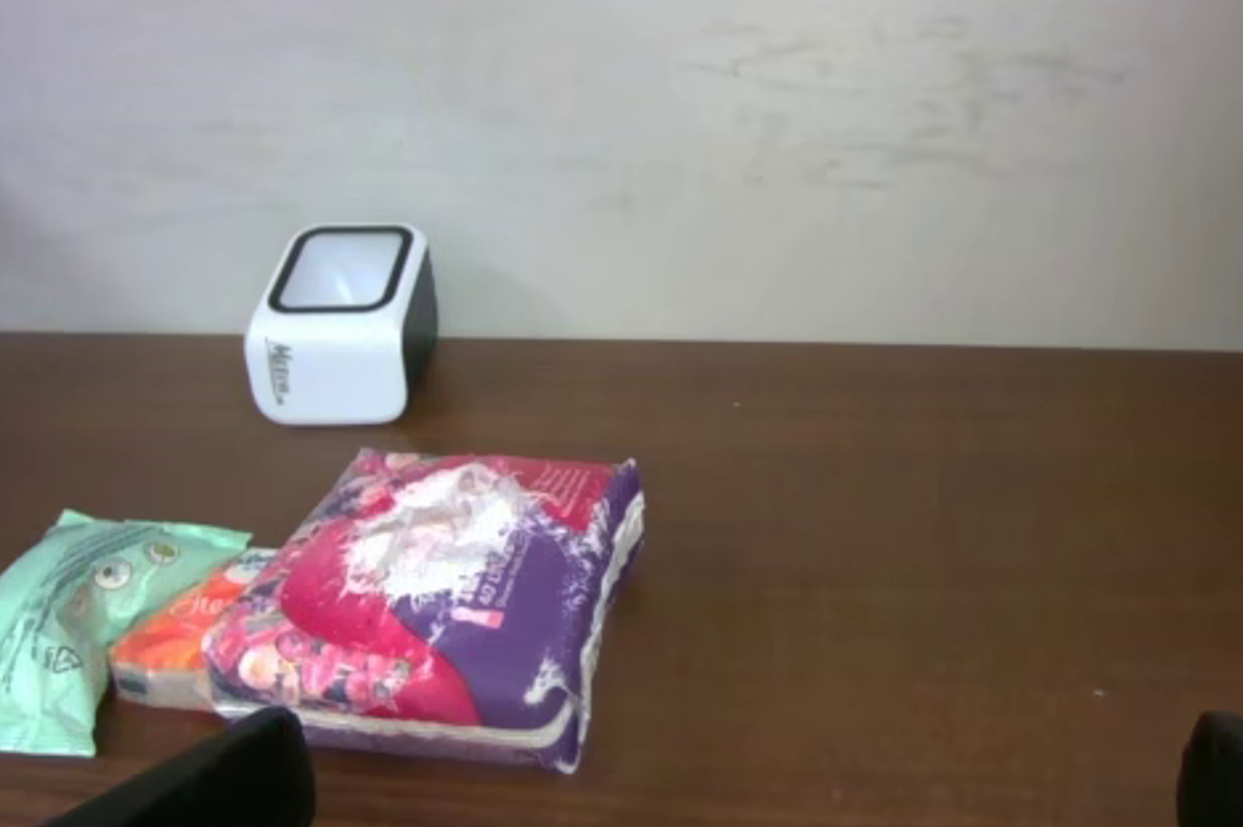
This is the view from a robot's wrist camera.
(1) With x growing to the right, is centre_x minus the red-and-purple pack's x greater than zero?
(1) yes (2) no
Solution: (1)
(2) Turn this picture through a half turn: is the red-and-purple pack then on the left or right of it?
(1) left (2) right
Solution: (2)
